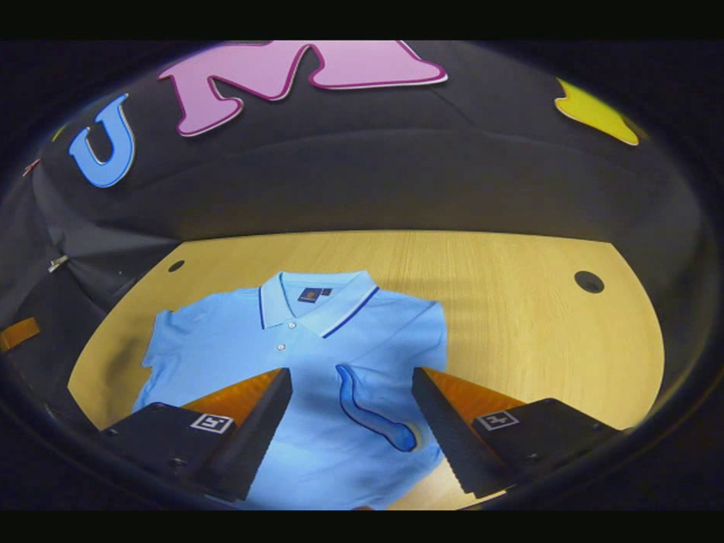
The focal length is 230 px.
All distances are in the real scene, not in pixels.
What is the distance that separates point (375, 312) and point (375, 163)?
238mm

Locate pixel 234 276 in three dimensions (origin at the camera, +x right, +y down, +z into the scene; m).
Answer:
(-0.242, 0.007, 0.395)

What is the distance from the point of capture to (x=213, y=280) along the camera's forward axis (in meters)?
0.401

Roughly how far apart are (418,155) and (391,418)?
1.185 feet

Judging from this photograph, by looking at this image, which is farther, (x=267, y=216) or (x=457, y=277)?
(x=267, y=216)

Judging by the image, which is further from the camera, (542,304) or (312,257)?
(312,257)

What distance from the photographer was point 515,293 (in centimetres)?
28.6

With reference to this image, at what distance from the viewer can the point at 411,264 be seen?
361 mm

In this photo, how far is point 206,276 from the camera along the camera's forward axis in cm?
41.7

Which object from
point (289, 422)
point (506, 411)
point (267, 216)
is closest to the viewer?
point (506, 411)

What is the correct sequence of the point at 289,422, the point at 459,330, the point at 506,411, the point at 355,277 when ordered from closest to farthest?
1. the point at 506,411
2. the point at 289,422
3. the point at 459,330
4. the point at 355,277

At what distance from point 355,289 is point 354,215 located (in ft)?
0.568

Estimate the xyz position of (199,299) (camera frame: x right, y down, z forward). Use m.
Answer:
(-0.308, 0.055, 0.356)

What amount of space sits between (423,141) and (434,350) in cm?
29.8

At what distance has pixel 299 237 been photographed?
46.9 centimetres

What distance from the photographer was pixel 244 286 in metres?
0.370

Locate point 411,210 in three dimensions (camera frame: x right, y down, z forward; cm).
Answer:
(8.6, -11.9, 38.2)

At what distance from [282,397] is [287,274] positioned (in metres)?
0.274

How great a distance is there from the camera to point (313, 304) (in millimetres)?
307

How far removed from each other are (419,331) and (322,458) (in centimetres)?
19.6

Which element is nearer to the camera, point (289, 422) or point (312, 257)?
point (289, 422)

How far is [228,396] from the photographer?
87 millimetres

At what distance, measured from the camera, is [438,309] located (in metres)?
0.279
